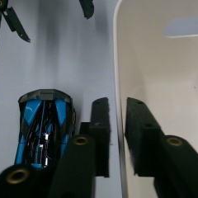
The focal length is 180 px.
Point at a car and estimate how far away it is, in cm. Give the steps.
Pixel: (44, 127)
Opposite edges: (20, 127), (73, 131)
Size in pixels = √((73 - 20)² + (131 - 127)²) = 53 px
Physical size ≈ 6.4 cm
Distance = focal length × physical size / size in pixels = 180 × 6.4 / 53 = 21.7 cm
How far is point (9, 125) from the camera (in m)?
0.24
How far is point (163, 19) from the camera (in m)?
0.16
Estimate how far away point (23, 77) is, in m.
0.27
